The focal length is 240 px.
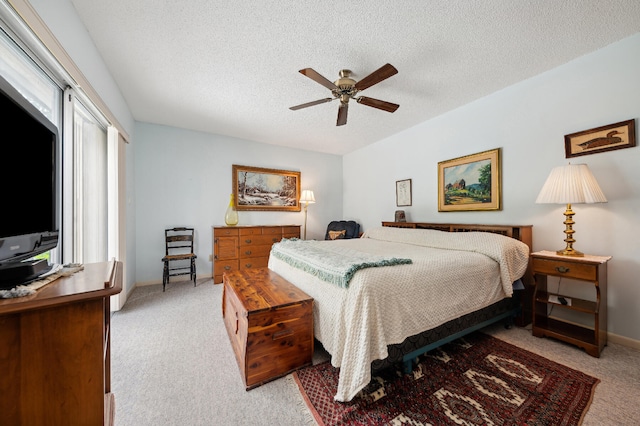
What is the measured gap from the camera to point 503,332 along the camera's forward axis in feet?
7.37

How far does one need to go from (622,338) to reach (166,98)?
5220mm

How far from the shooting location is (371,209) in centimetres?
478

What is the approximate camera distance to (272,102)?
9.96 feet

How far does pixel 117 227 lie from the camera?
269 cm

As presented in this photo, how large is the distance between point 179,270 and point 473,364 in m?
4.11

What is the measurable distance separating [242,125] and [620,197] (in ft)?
14.4

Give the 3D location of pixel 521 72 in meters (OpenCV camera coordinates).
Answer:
(2.08, -1.45, 2.45)

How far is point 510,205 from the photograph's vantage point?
108 inches

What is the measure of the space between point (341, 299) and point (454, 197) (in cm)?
260

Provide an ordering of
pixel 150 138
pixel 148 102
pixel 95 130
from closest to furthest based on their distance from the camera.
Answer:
pixel 95 130 → pixel 148 102 → pixel 150 138

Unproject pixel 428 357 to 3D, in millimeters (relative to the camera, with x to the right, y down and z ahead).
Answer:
(837, 1115, 1830)

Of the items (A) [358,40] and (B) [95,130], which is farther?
(B) [95,130]

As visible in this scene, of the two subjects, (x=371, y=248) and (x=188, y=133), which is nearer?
(x=371, y=248)

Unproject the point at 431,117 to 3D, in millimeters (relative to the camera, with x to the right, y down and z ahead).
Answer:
(1680, -1439, 3574)

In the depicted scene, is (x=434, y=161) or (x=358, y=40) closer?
(x=358, y=40)

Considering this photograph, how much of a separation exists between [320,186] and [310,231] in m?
1.04

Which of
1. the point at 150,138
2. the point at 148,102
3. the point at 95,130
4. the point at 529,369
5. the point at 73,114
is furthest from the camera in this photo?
the point at 150,138

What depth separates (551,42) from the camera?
2023 mm

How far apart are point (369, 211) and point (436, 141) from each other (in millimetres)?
1807

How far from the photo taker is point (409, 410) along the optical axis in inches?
52.7

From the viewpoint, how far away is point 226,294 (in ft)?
7.80

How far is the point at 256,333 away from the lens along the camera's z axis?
58.9 inches
